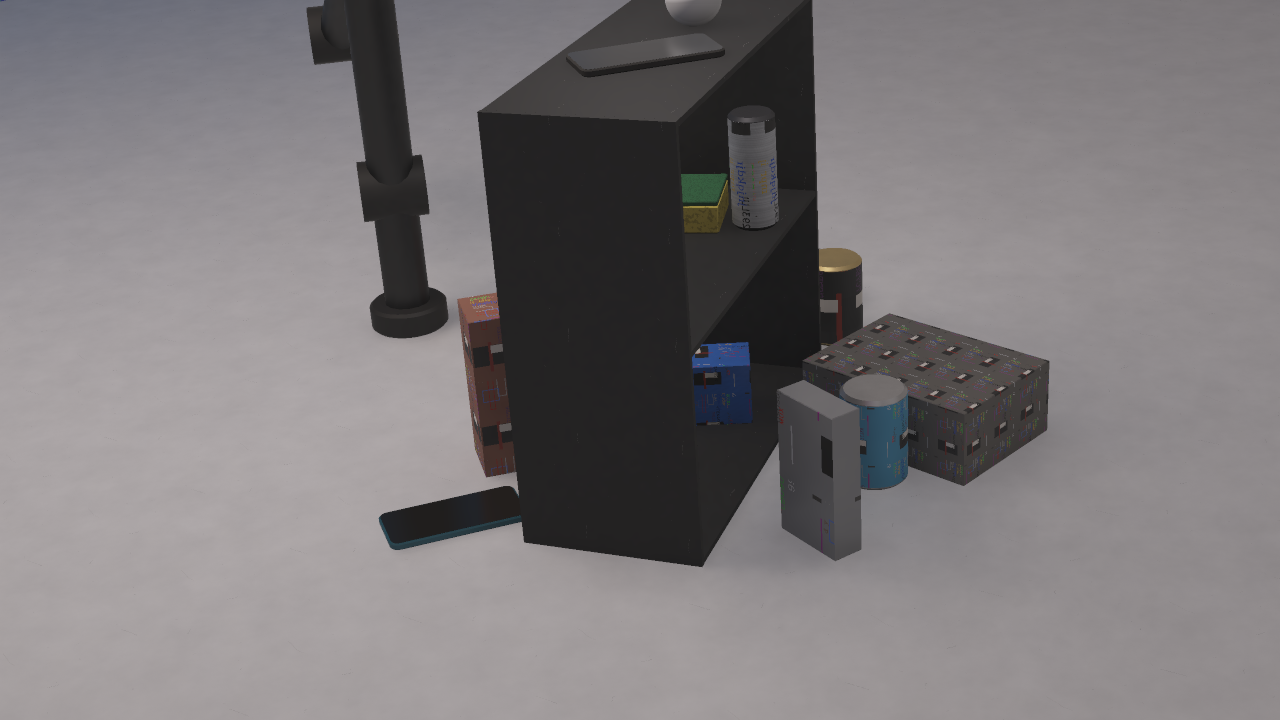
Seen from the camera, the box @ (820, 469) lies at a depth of 1.85 metres.
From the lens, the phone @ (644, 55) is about 1.85 metres away.
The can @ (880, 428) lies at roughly 1.96 metres from the camera.
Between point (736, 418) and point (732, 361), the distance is 0.07 metres.
